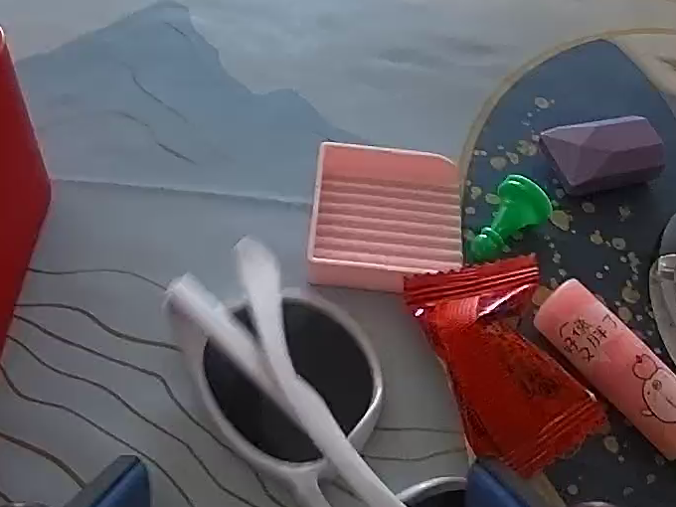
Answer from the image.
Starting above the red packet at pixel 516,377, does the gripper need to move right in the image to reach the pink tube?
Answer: yes
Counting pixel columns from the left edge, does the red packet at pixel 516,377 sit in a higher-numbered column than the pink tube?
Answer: no
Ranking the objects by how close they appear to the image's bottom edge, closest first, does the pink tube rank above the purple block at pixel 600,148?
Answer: yes
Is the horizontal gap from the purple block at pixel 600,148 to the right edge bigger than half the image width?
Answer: no
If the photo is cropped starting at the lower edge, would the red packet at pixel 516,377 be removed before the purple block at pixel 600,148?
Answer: yes
